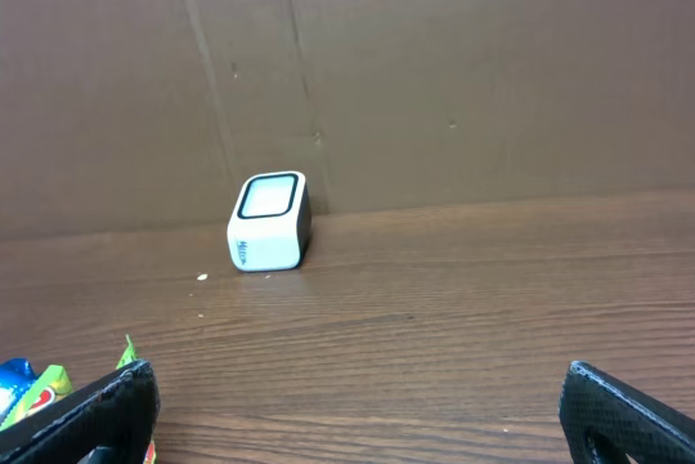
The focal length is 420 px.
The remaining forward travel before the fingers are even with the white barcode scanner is 38.7 centimetres.
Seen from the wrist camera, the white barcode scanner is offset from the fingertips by 10.5 centimetres to the left.
